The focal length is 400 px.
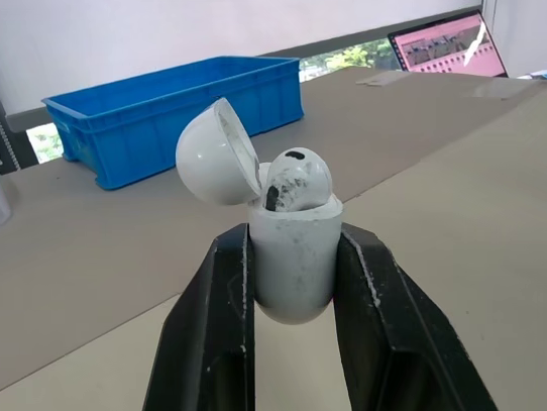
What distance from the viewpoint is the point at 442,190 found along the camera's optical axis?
0.33 m

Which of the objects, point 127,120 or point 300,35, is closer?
point 127,120

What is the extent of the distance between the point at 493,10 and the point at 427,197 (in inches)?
53.17

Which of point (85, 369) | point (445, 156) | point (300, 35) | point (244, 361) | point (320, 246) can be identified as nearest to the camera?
point (244, 361)

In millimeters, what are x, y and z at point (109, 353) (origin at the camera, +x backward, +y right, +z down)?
(-220, -93, 84)

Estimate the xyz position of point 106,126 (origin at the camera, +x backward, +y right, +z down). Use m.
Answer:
(-0.415, -0.177, -0.083)

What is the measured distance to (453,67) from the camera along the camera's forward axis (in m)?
1.05

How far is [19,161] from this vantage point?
2.077 ft

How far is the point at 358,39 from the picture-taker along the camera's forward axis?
3.302 feet

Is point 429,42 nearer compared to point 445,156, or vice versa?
point 445,156

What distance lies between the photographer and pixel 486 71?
1104 mm

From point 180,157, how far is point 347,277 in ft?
0.14

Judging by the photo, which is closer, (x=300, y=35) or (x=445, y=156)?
(x=445, y=156)

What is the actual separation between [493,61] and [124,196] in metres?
1.11

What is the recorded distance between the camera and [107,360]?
8.50 inches

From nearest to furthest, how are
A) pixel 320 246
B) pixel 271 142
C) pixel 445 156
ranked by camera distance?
pixel 320 246, pixel 445 156, pixel 271 142

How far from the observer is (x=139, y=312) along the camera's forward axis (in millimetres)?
248

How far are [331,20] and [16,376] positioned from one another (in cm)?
95.2

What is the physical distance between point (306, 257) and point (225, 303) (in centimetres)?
2.1

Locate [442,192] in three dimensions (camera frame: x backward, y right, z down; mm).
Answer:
(-329, 139, -11)

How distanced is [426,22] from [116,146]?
41.71 inches

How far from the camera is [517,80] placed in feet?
1.94

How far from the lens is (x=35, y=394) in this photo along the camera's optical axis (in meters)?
0.20
